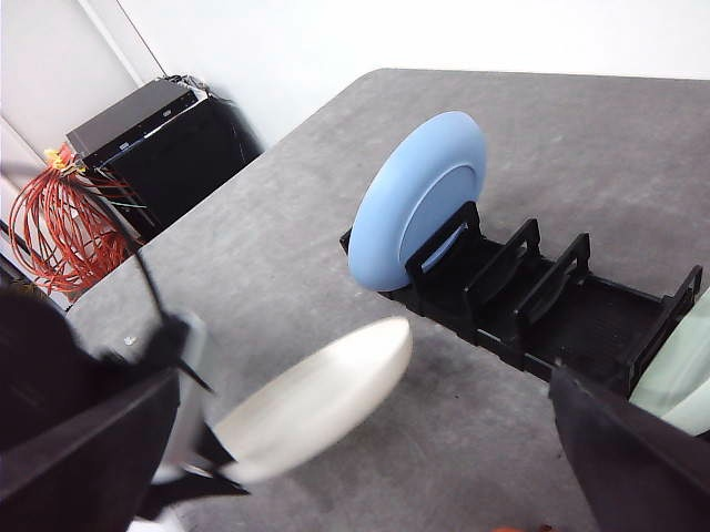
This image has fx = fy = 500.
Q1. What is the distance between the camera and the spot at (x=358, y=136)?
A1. Roughly 0.908 m.

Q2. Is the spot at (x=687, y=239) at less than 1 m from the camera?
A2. Yes.

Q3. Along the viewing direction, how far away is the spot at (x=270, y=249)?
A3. Roughly 0.754 m.

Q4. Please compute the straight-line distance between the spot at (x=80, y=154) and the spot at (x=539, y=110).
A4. Roughly 1.574 m.

